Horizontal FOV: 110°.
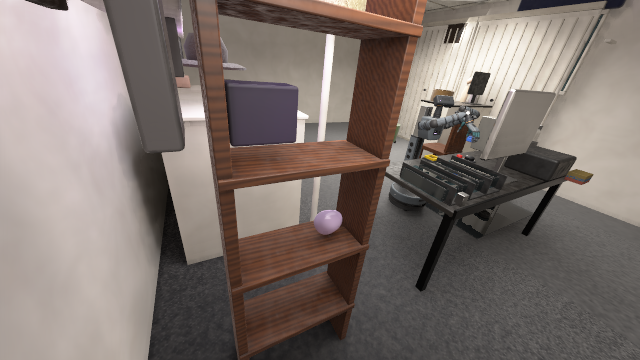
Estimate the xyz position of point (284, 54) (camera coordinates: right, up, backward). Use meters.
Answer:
(-0.834, 2.950, -5.341)

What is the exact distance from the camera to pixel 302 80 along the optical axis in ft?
19.036

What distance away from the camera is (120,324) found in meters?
0.950

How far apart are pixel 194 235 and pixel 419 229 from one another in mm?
2127

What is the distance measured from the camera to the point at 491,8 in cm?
394.5

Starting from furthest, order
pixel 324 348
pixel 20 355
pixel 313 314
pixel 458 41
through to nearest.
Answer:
pixel 458 41 → pixel 324 348 → pixel 313 314 → pixel 20 355

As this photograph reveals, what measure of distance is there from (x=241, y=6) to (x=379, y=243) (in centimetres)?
207.6

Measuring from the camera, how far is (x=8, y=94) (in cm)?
55.1

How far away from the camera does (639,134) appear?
2.799 meters

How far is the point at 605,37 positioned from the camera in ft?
9.595

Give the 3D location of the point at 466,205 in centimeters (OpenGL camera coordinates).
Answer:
(94.8, -16.5, -147.1)

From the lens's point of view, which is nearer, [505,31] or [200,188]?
[200,188]

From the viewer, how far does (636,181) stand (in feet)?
9.400

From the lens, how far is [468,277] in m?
1.895

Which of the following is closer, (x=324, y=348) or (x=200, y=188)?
(x=324, y=348)

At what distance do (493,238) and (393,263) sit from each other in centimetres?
128.5

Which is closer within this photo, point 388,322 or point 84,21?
point 84,21

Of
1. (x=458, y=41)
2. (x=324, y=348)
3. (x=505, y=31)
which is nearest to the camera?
(x=324, y=348)

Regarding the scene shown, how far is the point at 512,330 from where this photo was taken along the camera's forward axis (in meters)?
1.520

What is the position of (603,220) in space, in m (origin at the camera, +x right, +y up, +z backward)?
(3.695, -0.528, -2.962)

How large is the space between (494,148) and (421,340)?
1.404 meters

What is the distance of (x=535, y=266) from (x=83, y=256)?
10.219 ft

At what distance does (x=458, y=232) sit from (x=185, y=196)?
2.599m
